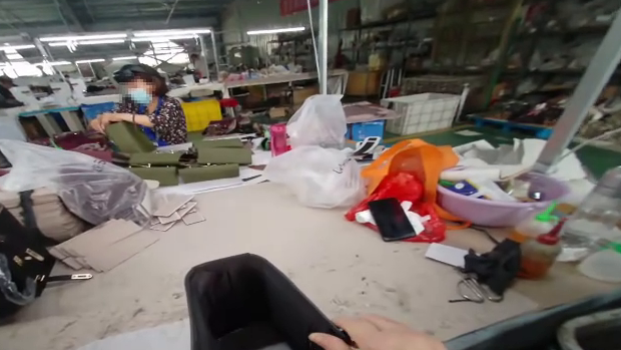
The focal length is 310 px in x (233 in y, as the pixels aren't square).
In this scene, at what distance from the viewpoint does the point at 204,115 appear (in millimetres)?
5044

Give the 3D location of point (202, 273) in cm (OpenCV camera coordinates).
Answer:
(-14.2, 17.0, 37.1)

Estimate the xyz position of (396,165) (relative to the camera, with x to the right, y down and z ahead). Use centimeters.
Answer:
(26.3, -3.1, 107.7)

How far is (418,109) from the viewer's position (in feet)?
14.621

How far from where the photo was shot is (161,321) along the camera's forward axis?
490 mm

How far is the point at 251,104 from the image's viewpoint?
247.20 inches

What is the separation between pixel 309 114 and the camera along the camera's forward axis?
1.479 metres

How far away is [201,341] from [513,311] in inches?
22.61

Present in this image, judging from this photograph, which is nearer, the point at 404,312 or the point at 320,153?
the point at 404,312

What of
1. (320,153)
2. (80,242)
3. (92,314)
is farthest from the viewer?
(320,153)

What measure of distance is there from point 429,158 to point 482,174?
13.2cm

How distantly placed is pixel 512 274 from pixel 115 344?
753 mm

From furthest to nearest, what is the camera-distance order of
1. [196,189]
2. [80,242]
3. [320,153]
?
[196,189] → [320,153] → [80,242]

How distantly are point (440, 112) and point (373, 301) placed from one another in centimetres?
445.2

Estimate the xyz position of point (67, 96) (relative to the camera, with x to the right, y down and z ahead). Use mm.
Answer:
(-3344, -1454, 4196)

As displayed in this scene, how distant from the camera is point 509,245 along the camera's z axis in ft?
2.257

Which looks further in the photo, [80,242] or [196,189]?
[196,189]

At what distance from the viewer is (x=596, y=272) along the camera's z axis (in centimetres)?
67.5

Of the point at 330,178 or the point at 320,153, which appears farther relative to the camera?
the point at 320,153

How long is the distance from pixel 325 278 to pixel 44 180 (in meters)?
0.747

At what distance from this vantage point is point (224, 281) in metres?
0.394

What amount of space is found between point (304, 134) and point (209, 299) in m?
1.201

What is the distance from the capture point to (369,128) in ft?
8.366
